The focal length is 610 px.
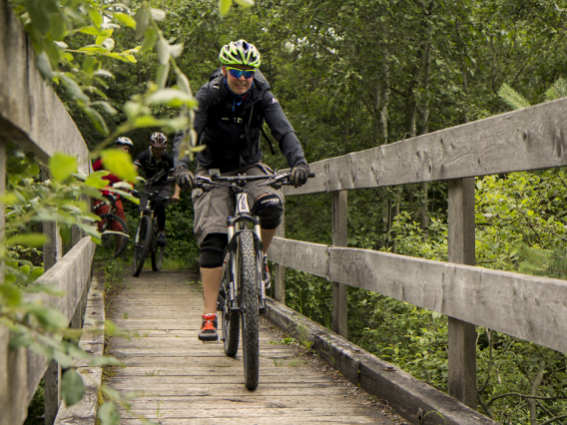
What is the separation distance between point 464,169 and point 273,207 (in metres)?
1.59

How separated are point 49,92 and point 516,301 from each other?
157 cm

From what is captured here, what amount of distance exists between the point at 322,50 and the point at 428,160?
10835 millimetres

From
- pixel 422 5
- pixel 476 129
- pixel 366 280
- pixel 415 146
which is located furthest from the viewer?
pixel 422 5

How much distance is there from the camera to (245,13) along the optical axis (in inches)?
566

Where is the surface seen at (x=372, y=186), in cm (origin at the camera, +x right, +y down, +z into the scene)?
(50, -15, 342)

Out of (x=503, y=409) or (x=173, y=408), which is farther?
(x=503, y=409)

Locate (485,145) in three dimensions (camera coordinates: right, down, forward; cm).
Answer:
(76, -25, 231)

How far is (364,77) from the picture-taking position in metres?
12.2

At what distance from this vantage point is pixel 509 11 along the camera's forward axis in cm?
1211

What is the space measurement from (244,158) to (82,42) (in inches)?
392

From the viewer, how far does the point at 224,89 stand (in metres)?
3.89

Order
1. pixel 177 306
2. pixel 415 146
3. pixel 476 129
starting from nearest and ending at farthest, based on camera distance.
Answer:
pixel 476 129
pixel 415 146
pixel 177 306

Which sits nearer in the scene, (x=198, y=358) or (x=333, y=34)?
(x=198, y=358)

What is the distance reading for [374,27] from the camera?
12.0m

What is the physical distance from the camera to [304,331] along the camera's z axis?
4.30 meters

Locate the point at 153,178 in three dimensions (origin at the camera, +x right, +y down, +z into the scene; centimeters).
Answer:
(-189, -50, 894)

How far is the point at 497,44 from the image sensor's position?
545 inches

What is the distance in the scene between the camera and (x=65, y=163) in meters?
0.82

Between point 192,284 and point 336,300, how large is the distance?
14.9 ft

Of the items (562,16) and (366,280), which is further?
(562,16)

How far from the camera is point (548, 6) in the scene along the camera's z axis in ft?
38.1

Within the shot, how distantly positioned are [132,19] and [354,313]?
11782mm
